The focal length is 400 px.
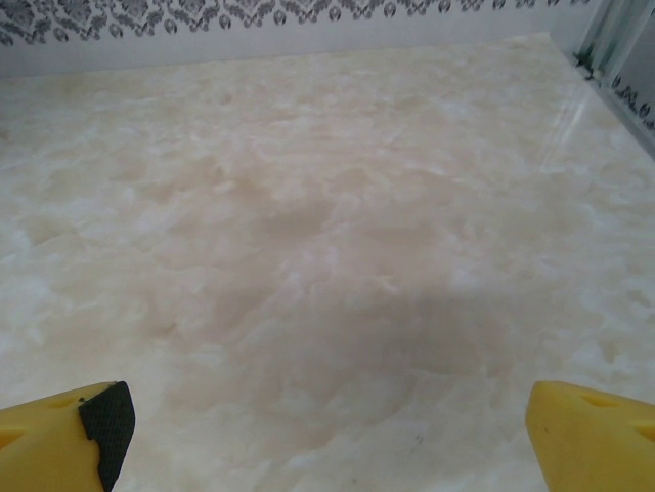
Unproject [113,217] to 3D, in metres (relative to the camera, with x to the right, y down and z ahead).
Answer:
(-0.170, -0.026, 0.318)

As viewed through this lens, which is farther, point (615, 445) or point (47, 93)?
point (47, 93)

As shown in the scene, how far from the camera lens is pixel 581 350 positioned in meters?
0.23

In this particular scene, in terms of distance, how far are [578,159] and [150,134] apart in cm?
38.4

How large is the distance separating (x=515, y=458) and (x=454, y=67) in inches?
15.05

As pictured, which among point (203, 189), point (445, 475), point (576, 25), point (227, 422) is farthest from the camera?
point (576, 25)

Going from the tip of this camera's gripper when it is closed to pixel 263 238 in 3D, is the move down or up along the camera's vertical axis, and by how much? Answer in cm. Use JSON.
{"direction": "up", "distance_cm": 4.4}

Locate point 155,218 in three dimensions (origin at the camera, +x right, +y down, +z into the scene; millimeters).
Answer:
(-135, -25, 315)

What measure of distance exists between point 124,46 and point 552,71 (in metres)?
0.47

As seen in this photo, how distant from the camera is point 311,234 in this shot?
0.30m

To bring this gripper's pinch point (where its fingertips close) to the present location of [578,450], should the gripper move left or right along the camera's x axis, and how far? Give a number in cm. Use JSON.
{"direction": "right", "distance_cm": 4.8}

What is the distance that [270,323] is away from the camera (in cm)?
25.5

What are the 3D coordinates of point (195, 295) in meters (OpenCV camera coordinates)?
(-0.088, 0.030, 0.270)

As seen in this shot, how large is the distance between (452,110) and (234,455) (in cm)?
34.2

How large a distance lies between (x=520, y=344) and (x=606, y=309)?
6.4 cm

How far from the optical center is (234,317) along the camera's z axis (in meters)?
0.26

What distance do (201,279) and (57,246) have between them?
0.12 m

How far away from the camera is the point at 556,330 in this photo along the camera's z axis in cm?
24.3

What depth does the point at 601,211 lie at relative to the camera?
0.983ft

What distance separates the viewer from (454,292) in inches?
10.34

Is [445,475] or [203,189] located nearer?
[445,475]

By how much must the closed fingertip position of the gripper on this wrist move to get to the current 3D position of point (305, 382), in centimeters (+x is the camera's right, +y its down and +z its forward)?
(-1.3, 4.1, 13.7)

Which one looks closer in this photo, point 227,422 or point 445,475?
point 445,475

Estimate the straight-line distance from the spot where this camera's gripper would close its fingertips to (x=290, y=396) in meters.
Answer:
0.14

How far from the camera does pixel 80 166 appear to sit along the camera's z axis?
35.9 cm

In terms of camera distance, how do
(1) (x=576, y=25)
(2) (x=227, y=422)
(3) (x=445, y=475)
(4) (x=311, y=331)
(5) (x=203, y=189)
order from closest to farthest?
(3) (x=445, y=475), (2) (x=227, y=422), (4) (x=311, y=331), (5) (x=203, y=189), (1) (x=576, y=25)

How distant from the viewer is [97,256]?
0.29 m
